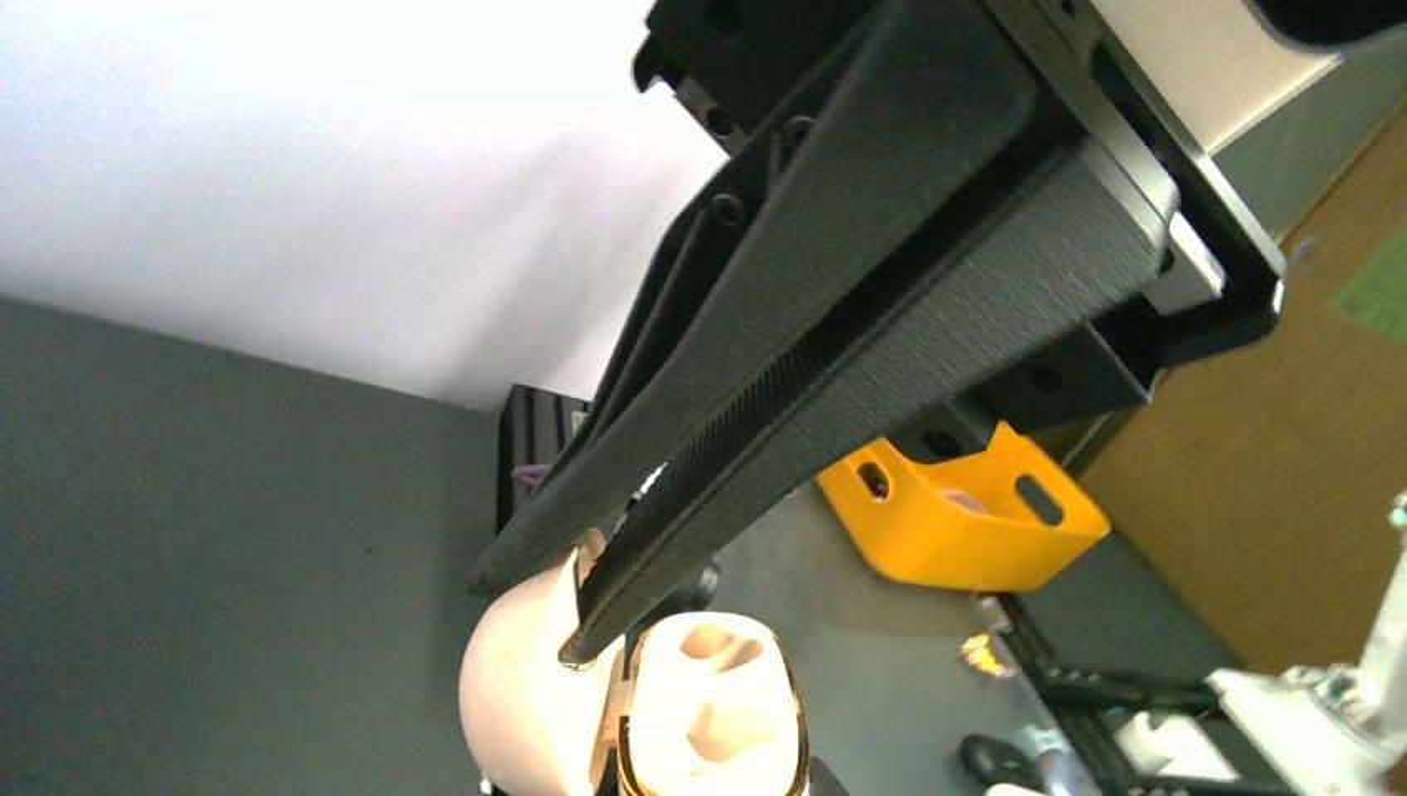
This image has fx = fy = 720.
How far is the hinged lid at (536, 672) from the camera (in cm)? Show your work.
True size ~ 1.9 cm
Edges: (463, 660), (607, 684)
Apparent size = sqrt((607 - 463)**2 + (684 - 660)**2) = 146 px
Depth = focal length * true size / apparent size = 720 * 1.9 / 146 = 9.4 cm
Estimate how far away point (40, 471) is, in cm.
41.8
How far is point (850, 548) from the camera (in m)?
0.747
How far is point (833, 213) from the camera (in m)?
0.083
